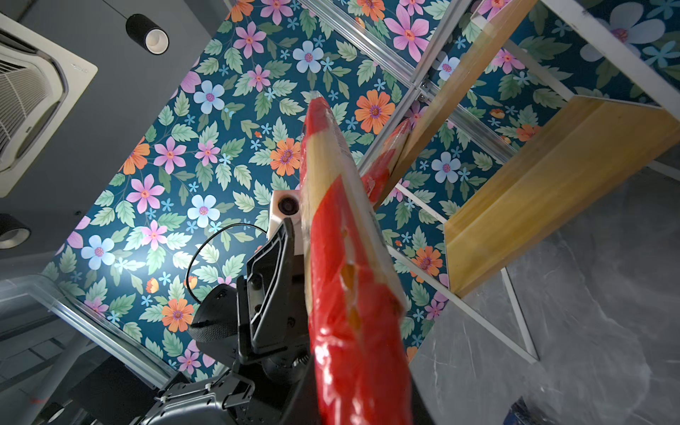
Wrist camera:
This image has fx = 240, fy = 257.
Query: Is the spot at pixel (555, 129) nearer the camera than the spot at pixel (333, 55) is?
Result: Yes
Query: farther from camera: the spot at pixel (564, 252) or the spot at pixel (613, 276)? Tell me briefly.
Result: The spot at pixel (564, 252) sits farther back.
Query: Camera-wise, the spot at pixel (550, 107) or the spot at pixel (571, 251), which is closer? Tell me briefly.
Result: The spot at pixel (571, 251) is closer.
